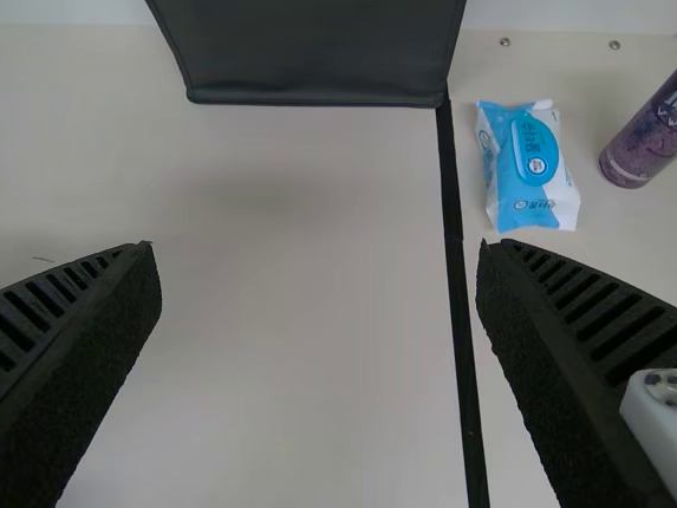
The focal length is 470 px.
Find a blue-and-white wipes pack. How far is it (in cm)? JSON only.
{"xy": [533, 191], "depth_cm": 44.2}
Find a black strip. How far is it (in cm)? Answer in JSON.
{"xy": [475, 467], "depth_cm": 38.4}
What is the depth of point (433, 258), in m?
0.461
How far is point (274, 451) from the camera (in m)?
0.387
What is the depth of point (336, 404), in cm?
40.3
